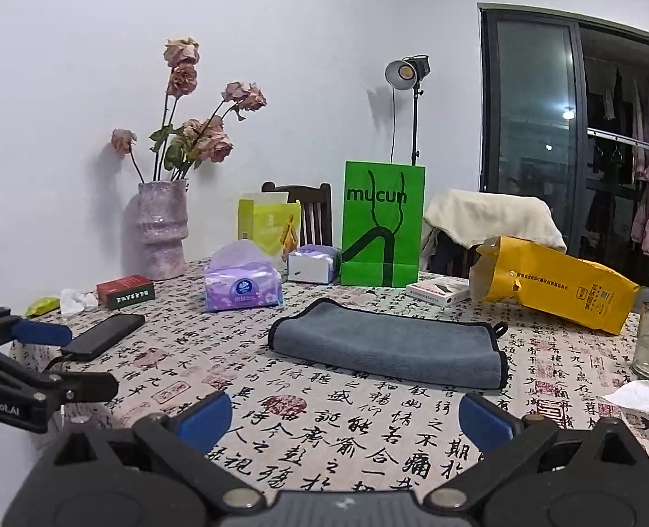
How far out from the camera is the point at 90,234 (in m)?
0.72

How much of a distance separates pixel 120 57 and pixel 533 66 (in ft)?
7.47

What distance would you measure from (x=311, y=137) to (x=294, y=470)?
4.688 ft

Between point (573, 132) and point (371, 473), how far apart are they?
234.1 centimetres

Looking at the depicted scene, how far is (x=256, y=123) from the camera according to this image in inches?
46.32

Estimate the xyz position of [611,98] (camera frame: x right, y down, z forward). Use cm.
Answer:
(260.1, -169.4, 219.6)

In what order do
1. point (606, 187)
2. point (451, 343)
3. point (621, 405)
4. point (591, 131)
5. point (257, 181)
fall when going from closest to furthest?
point (621, 405) → point (451, 343) → point (257, 181) → point (591, 131) → point (606, 187)

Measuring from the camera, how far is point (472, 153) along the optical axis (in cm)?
194.6

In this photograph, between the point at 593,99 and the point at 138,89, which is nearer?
the point at 138,89

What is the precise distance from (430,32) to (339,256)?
192.8 centimetres

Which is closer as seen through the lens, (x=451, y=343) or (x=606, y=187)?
(x=451, y=343)

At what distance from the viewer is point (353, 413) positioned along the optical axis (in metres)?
0.32

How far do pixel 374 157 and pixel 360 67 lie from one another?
55.8 cm

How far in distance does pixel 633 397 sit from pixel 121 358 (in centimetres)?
68.8

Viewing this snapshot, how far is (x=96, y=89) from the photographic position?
651 mm

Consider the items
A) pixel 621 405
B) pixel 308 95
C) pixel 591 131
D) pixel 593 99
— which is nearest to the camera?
pixel 621 405

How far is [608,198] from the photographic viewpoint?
2.59 m

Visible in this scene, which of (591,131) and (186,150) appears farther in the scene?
(591,131)

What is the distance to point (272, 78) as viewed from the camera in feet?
3.93

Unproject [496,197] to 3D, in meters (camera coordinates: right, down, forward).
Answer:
(0.781, -0.326, 1.467)

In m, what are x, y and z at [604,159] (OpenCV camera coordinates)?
(2.418, -1.030, 2.284)

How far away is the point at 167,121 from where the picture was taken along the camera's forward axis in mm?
848

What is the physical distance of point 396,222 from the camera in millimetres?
747
